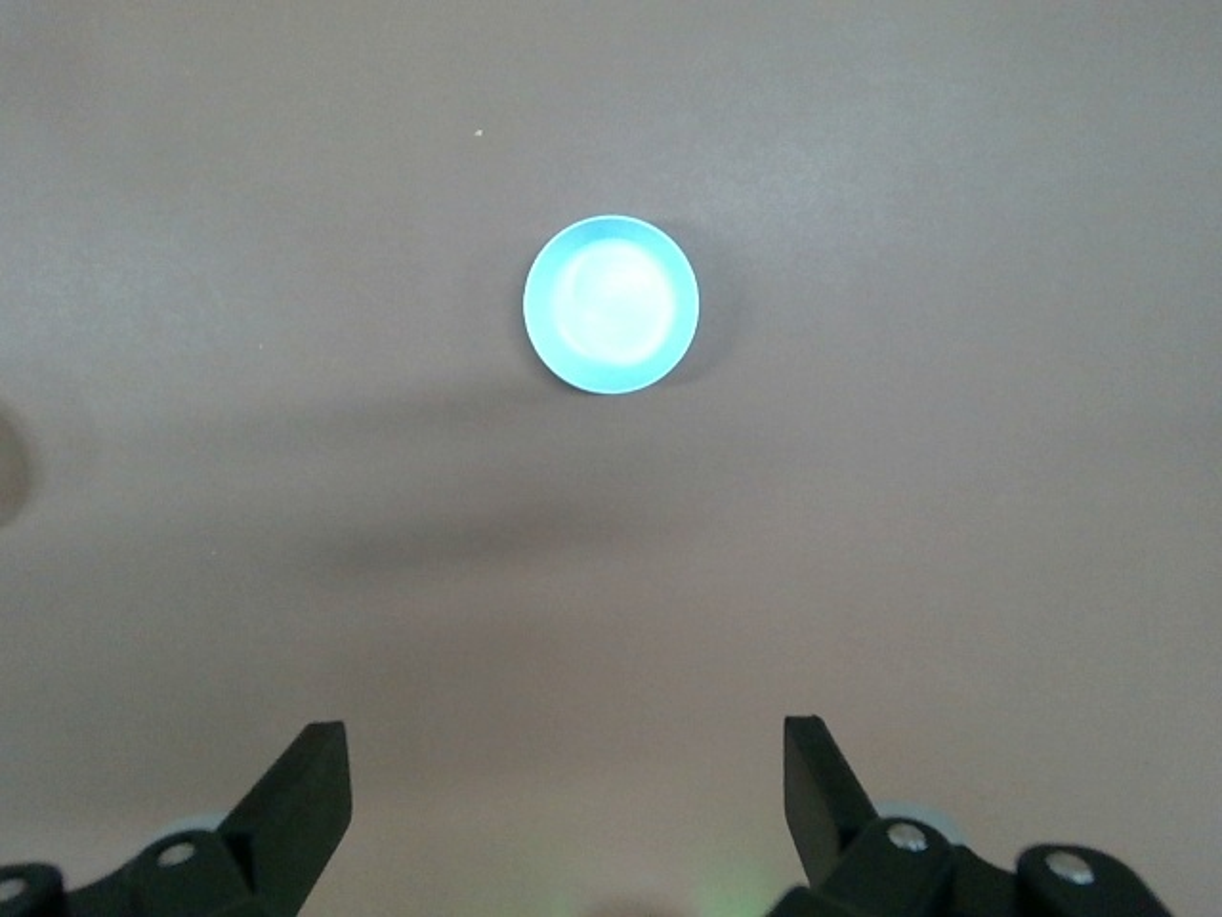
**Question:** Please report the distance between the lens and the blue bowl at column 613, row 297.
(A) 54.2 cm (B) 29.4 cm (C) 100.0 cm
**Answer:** (A)

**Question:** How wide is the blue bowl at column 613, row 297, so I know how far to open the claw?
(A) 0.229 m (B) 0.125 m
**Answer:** (B)

